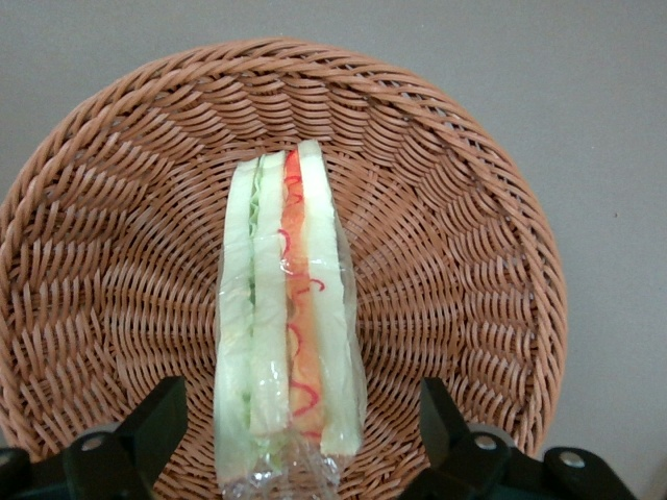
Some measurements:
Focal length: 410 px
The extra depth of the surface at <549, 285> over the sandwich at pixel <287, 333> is 56 mm.
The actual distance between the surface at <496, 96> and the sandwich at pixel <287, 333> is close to 193 mm.
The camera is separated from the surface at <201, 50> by 180 mm.
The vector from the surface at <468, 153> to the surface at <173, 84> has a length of 138 mm.
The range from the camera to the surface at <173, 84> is 182 mm.
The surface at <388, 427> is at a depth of 253 mm.
